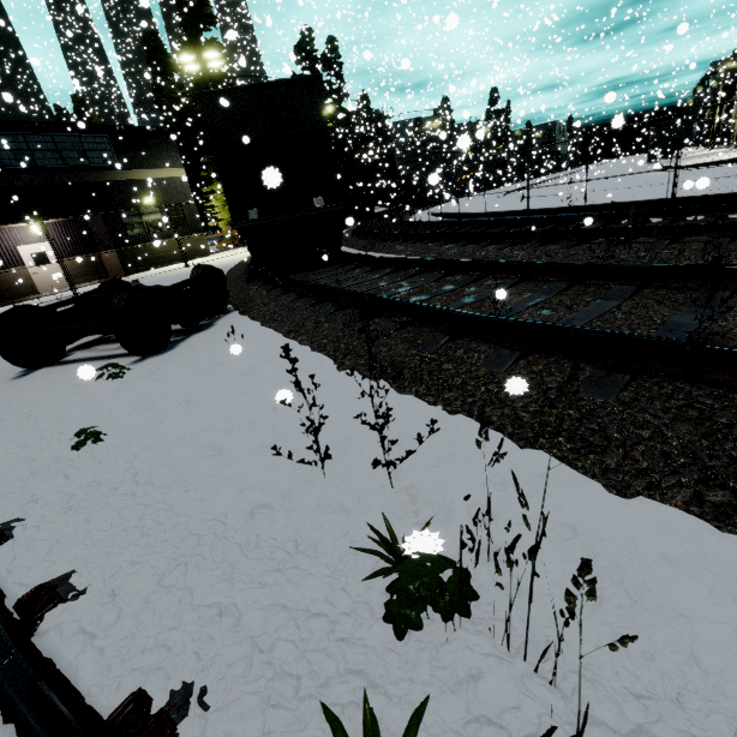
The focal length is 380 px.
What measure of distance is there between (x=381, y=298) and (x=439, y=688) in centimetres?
419

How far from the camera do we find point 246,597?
1.63 metres

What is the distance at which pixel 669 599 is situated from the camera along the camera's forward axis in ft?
4.65

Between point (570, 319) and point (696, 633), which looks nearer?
point (696, 633)

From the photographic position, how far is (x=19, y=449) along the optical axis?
10.8 ft

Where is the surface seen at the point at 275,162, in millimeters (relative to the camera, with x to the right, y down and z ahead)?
(-2508, -5561, 10298)

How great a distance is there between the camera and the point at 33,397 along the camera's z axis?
4.77 m

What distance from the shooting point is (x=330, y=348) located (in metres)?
4.49

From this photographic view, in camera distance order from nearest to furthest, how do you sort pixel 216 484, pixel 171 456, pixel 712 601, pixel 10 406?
pixel 712 601
pixel 216 484
pixel 171 456
pixel 10 406

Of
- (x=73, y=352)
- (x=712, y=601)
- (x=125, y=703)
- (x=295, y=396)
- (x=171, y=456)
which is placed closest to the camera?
(x=125, y=703)

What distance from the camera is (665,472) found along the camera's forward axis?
1923 mm

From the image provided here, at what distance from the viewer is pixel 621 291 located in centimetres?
418

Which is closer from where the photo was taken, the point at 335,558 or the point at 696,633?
the point at 696,633

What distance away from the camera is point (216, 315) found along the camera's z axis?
743 cm

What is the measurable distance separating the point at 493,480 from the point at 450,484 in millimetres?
233

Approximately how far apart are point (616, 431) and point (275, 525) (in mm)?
1996

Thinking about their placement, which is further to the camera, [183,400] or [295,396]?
[183,400]

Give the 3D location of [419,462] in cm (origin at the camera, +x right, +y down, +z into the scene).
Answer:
(31, 57, 236)

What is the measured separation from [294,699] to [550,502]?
4.51ft

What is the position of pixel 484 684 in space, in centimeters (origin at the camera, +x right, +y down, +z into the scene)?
(36, 99, 122)

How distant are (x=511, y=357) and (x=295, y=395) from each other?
75.6 inches

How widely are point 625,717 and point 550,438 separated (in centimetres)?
138

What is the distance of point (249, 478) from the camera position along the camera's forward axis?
250 centimetres
